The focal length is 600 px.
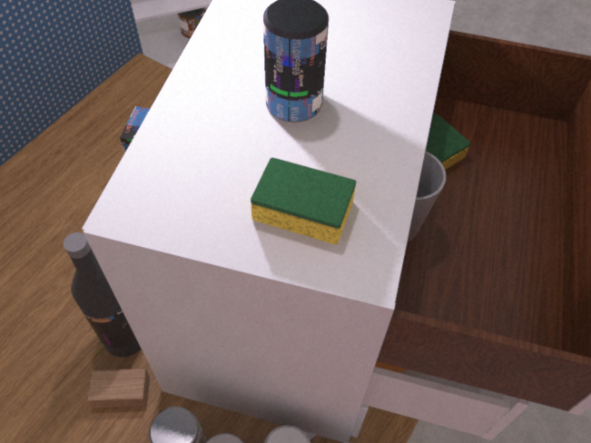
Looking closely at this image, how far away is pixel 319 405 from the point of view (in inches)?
32.33

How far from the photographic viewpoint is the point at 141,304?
0.70 meters

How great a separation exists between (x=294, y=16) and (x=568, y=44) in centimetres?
241.3

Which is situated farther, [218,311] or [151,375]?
[151,375]

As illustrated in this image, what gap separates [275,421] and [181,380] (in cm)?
16.5

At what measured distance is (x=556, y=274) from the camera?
0.75m

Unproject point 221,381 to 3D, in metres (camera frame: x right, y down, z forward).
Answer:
(-0.106, 0.228, 0.853)

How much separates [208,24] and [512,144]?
45.9cm

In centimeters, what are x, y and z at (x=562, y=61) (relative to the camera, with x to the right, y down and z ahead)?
(36.3, -21.8, 81.5)

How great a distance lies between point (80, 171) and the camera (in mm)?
1233

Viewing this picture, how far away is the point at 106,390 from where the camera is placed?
36.90 inches

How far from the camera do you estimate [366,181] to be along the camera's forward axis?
631mm

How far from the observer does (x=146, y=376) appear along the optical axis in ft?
3.16

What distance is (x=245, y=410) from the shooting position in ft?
3.08

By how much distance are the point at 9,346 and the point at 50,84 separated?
21.61 inches

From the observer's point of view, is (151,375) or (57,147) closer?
(151,375)
